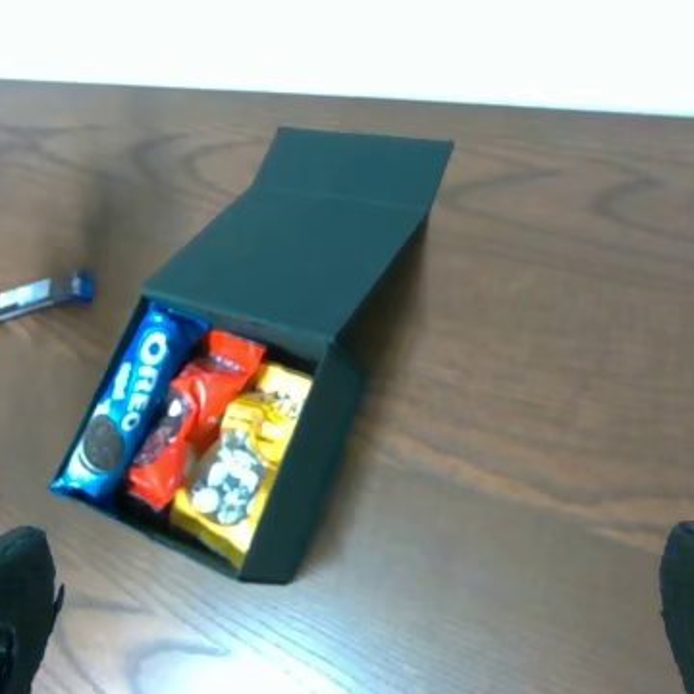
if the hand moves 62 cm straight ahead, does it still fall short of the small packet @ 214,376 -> no
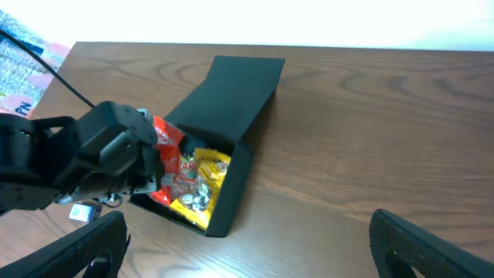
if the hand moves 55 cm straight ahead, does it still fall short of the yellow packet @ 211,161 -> no
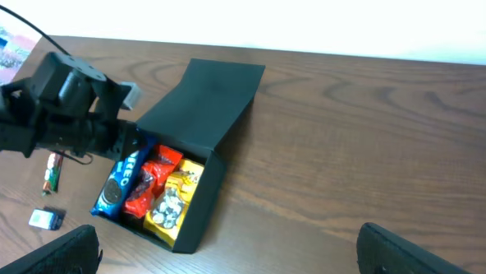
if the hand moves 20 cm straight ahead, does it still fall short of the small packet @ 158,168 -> yes
